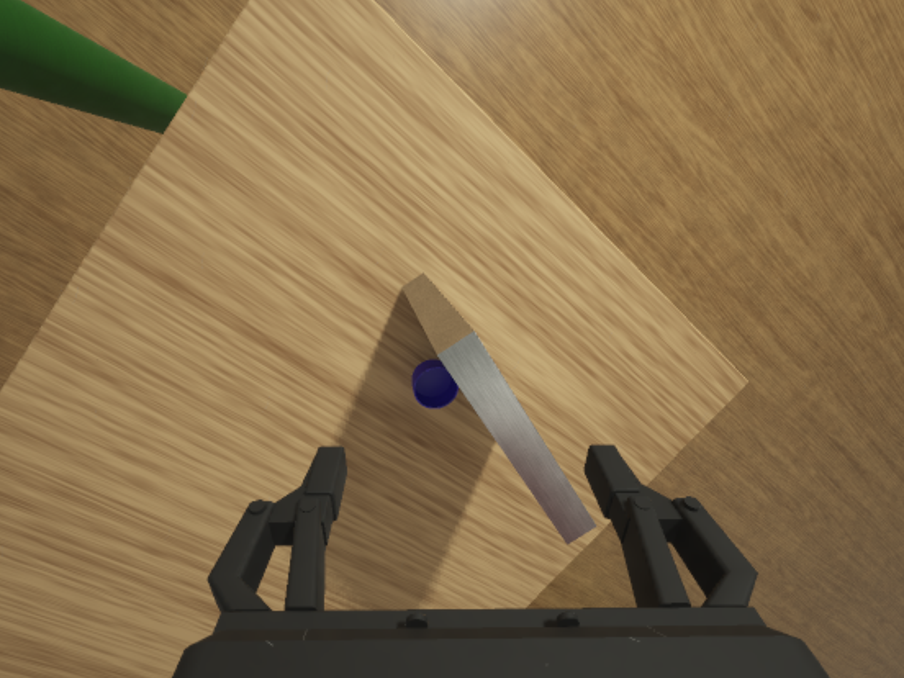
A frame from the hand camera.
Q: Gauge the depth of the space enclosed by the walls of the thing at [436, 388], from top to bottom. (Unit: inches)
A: 1.0 in
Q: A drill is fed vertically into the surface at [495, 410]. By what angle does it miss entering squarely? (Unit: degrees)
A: 0 deg
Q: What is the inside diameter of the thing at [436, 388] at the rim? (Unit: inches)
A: 1.9 in
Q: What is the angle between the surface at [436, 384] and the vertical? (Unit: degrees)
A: 89 deg
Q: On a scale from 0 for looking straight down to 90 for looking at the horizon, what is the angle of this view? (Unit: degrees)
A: 23 deg
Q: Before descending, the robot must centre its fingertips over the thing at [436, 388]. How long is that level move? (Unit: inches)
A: 5.1 in
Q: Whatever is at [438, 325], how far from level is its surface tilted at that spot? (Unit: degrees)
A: 90 deg
